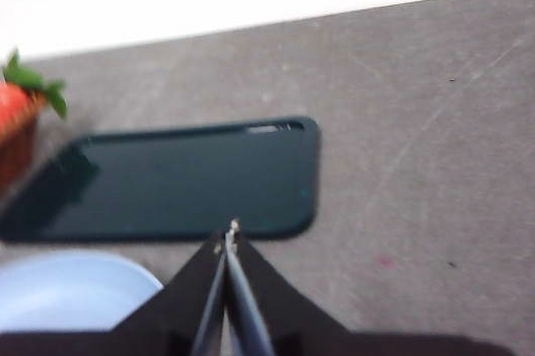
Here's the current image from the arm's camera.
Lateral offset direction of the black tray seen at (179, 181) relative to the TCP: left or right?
left
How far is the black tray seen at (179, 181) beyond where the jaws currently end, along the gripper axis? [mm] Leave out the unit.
256
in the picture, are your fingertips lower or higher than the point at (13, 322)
higher
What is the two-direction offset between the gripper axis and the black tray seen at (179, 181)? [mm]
left 41; down 92
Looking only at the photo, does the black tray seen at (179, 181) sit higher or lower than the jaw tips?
higher
